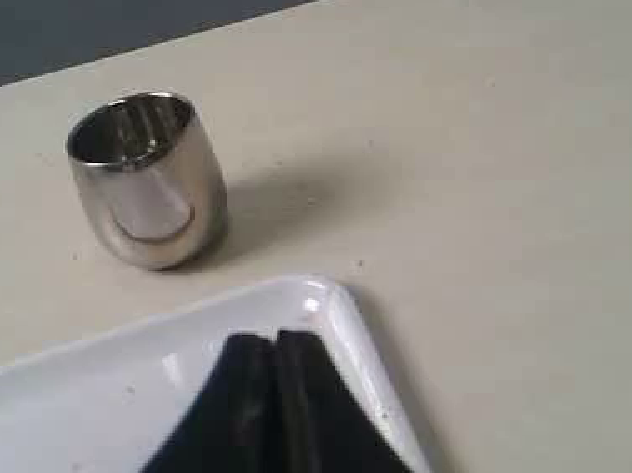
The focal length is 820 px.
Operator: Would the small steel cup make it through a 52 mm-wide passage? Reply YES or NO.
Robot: NO
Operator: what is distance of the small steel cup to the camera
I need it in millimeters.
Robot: It's 400 mm away.
